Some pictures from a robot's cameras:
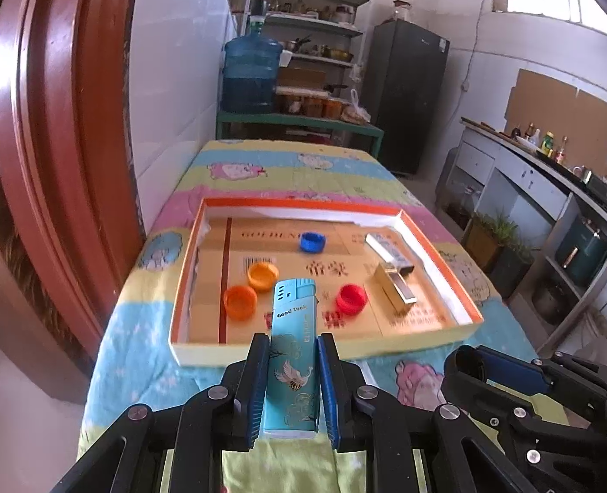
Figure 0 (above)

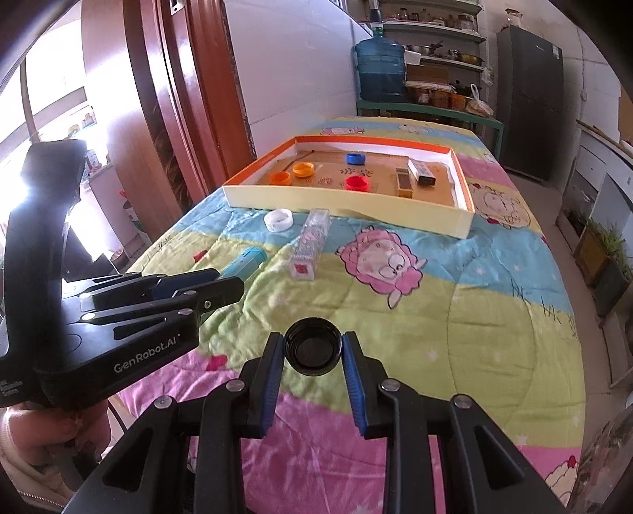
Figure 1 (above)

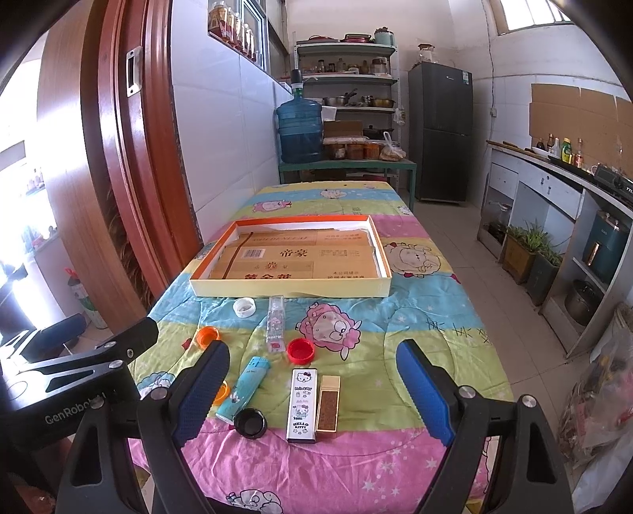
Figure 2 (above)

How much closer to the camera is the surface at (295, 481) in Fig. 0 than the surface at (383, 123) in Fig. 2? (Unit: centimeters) 202.9
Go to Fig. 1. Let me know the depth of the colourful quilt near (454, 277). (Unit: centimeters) 18.3
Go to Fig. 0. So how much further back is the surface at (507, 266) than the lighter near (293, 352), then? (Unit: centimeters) 99.0
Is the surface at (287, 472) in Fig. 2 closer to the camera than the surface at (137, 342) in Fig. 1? No.
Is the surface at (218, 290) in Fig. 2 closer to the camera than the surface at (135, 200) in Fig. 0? No.
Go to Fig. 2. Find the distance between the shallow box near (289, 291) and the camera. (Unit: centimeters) 33.6
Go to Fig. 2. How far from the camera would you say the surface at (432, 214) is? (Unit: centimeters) 193.7
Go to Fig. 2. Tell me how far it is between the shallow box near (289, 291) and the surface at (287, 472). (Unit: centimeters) 23.3
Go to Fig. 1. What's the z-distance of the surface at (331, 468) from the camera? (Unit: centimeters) 10.1
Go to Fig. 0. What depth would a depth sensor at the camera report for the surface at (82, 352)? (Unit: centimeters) 33.1
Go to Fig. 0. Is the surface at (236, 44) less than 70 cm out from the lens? No.
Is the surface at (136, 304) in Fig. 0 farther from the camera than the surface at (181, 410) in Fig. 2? Yes.
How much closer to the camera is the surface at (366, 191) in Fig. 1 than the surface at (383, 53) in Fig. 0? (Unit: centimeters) 148.2
